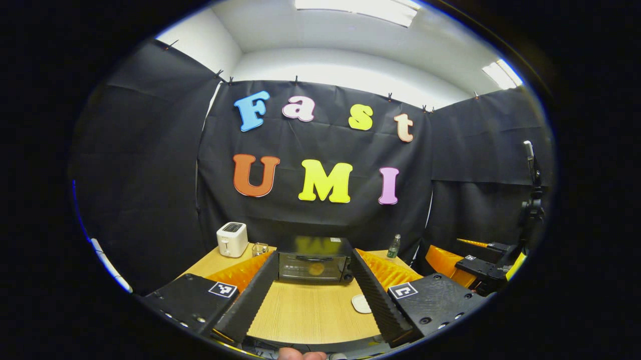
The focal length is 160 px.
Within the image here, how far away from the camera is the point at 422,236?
3.238ft

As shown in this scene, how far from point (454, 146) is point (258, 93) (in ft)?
4.759

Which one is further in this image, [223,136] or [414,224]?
[414,224]

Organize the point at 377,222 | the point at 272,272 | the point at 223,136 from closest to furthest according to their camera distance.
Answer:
the point at 272,272
the point at 223,136
the point at 377,222

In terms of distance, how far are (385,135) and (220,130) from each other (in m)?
1.132

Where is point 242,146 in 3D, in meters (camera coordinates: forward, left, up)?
(0.913, 0.493, 0.265)

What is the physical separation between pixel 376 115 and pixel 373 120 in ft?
0.193

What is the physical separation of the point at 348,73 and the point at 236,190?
1321mm

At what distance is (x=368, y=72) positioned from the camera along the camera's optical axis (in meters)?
1.020

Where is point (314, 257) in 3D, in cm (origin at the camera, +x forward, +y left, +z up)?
(50.9, 1.8, -29.8)

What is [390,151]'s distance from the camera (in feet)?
3.370

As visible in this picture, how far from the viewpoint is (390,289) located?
6.5 cm

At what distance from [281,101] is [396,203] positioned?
1.140m

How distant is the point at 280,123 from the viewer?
957mm

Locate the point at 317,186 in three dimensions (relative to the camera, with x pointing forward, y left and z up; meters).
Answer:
(0.996, 0.017, -0.021)

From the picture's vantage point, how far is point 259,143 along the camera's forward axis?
0.941 meters

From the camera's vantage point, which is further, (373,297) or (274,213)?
(274,213)

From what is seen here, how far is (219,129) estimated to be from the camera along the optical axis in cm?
83.9

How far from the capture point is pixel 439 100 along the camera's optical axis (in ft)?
3.470

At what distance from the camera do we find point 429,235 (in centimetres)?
89.9

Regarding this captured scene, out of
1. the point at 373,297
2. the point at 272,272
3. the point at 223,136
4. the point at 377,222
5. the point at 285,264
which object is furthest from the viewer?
the point at 377,222

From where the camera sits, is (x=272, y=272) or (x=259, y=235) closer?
(x=272, y=272)

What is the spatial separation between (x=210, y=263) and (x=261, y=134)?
89.3 centimetres
